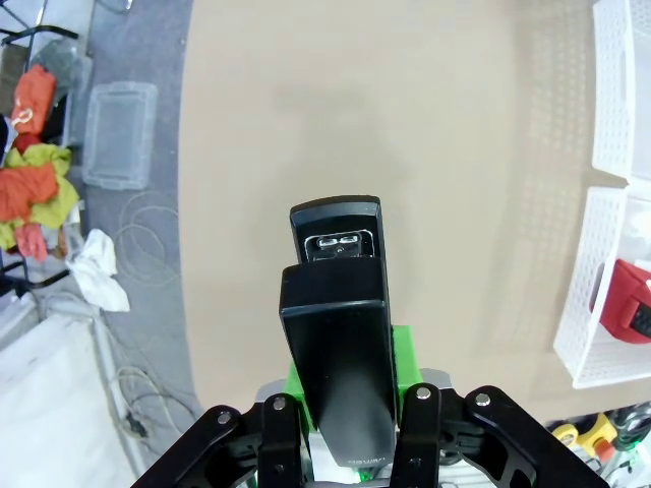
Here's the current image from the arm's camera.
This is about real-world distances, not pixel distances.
**Question:** Give an estimate of the distance between the spot at column 268, row 108 and the spot at column 49, row 132. Tell me briefly.
**Answer:** Best guess: 123.9 cm.

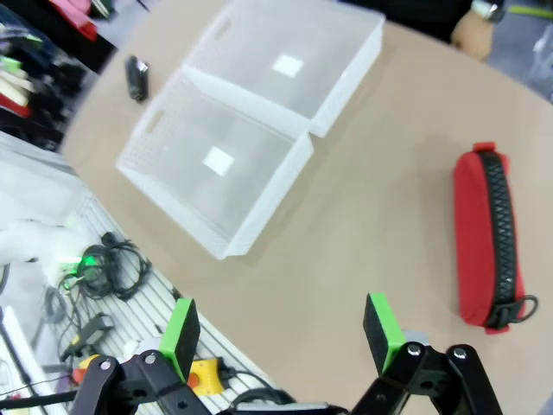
**Question:** Give an estimate of the distance between the spot at column 407, row 292 and the spot at column 533, row 81. Tell me briefly.
**Answer:** Best guess: 152.6 cm.

